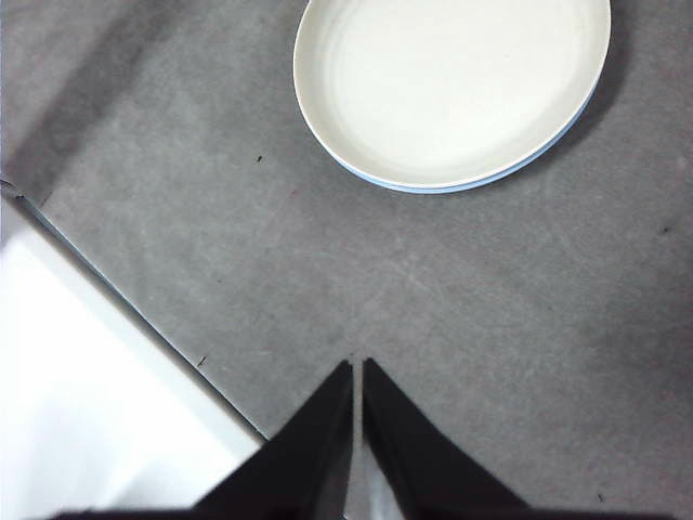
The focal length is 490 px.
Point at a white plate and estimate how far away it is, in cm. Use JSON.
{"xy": [431, 96], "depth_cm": 33.9}
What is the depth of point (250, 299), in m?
0.356
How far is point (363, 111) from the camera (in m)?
0.351
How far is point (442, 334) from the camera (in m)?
0.310
